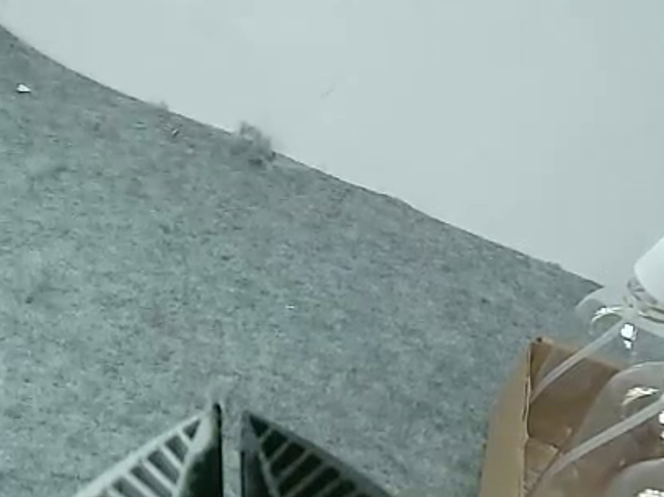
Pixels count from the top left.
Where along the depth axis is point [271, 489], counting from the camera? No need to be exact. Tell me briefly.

Looks like 11 centimeters.

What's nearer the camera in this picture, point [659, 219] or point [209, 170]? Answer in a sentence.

Point [209, 170] is the nearer one.

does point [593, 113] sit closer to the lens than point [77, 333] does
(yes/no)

No.

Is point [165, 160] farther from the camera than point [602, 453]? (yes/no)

Yes.

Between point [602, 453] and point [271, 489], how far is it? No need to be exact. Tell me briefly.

Estimated: 16 centimeters.

